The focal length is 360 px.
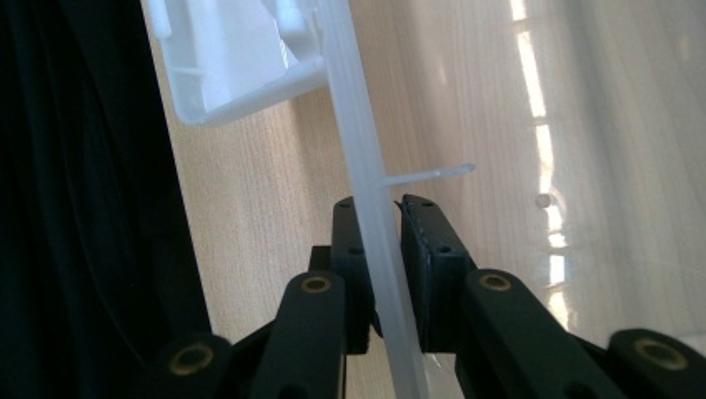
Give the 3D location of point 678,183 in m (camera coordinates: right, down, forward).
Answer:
(0.142, -0.007, 0.156)

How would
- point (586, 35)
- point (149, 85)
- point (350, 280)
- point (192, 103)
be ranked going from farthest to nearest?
point (149, 85), point (586, 35), point (192, 103), point (350, 280)

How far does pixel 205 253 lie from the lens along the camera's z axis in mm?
165

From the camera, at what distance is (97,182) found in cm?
16.7

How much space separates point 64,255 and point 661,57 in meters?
0.275

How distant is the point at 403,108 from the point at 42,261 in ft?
0.563

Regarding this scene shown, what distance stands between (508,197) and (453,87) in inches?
2.13

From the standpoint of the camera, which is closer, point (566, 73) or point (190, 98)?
point (190, 98)

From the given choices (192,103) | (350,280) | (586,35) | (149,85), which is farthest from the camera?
(149,85)

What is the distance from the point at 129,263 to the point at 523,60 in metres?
0.205

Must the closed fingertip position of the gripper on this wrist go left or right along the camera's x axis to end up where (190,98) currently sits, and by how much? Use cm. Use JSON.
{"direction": "left", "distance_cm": 5.1}

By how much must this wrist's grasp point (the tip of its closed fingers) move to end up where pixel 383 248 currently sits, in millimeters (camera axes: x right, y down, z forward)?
(-4, 1, -55)

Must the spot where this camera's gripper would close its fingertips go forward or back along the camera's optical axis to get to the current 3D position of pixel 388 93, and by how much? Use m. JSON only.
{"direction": "forward", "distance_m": 0.047}

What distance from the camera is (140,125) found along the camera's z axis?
0.576 feet

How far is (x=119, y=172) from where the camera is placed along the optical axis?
172mm

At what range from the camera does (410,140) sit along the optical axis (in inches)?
6.29

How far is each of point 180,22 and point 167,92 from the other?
0.074 metres

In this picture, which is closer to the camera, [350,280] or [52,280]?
[350,280]

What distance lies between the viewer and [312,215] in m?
0.163

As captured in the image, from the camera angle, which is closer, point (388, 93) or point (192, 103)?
point (192, 103)

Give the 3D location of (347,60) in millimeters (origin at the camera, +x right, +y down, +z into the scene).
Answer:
(-1, -24, 63)

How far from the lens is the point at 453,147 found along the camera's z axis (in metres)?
0.159

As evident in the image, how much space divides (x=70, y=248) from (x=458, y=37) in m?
0.197

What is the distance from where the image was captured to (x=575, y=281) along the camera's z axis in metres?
0.160

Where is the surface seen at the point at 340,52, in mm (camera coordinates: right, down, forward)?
(-2, -26, 63)

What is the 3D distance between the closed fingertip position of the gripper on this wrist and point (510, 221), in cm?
7.7

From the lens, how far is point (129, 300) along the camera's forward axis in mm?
177
